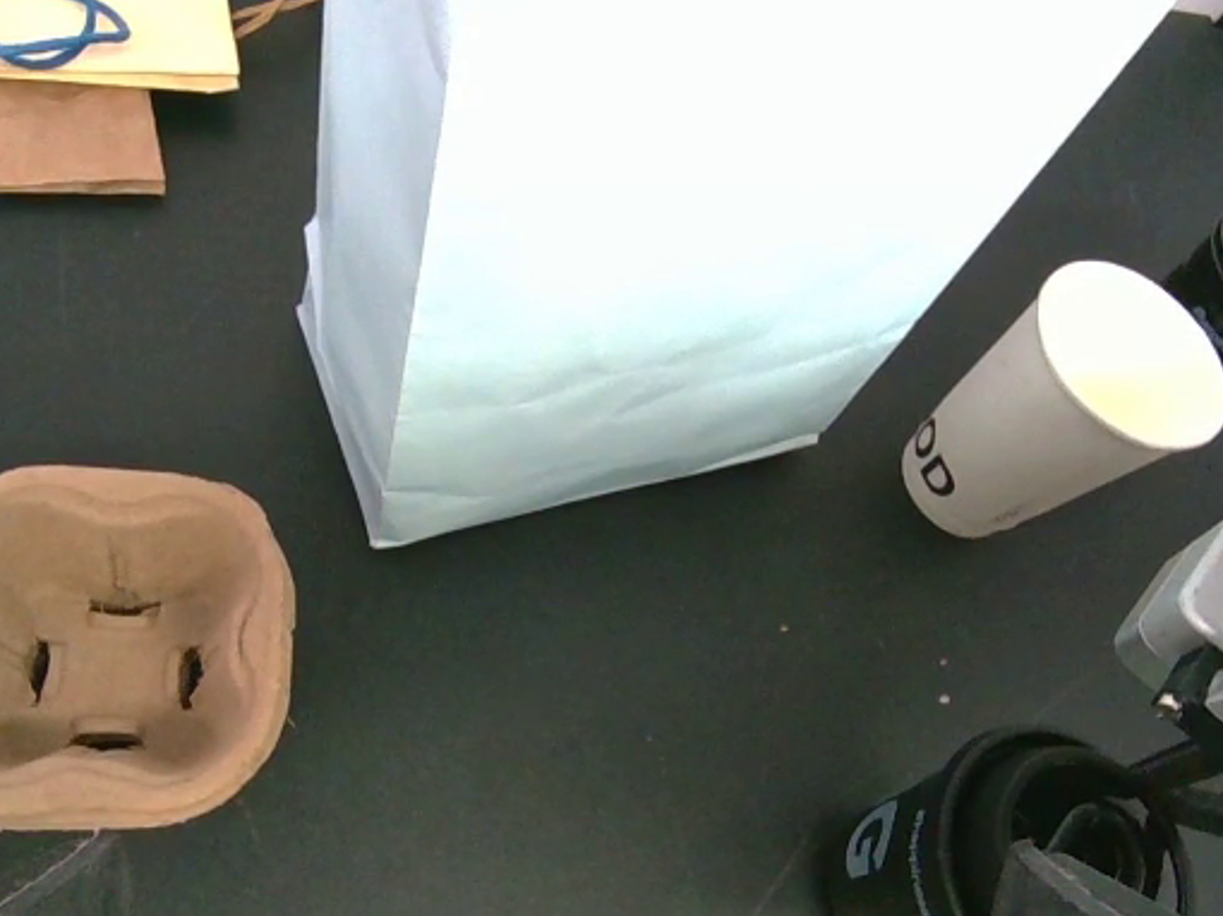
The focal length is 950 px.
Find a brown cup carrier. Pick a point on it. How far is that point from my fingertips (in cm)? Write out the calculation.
Where the fingertips would meet: pixel (567, 899), depth: about 9.6 cm
Brown cup carrier: pixel (56, 646), depth: about 30.0 cm
Forward = object depth - fingertip depth = 30.0 - 9.6 = 20.4 cm
Right of the fingertips: about -16.3 cm
Down from the fingertips: about -1.0 cm
Distance = sqrt(forward^2 + right^2 + down^2) = sqrt(20.4^2 + (-16.3)^2 + (-1.0)^2) = 26.1 cm
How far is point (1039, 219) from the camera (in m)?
0.56
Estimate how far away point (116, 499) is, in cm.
28.4
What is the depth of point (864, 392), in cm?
46.7
